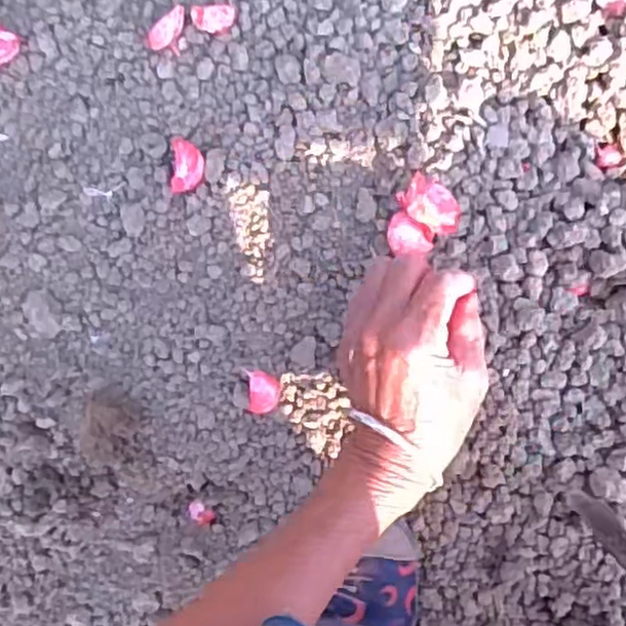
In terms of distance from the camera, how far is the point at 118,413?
0.460m

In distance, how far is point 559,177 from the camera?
0.442 metres

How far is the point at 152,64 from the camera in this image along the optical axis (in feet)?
1.552

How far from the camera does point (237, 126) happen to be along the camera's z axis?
0.464m

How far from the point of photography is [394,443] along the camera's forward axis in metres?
0.365

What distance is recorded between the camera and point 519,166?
441mm

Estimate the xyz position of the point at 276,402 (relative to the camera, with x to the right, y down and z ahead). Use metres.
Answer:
(-0.023, 0.058, 0.462)

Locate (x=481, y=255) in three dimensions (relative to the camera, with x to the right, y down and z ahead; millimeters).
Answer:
(106, -36, 451)

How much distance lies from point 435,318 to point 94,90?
0.274 metres

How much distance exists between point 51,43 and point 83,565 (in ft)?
1.145

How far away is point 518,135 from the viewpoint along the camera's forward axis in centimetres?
44.0

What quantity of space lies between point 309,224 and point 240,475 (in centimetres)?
16.9

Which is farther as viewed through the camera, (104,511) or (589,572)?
(104,511)

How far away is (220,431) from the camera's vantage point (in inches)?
18.61

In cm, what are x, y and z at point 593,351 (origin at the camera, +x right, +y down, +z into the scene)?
(17.8, 2.5, 44.5)

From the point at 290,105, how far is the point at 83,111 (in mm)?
137

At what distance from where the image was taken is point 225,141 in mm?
466

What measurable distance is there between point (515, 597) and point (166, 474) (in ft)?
0.814

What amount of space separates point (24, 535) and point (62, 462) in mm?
60
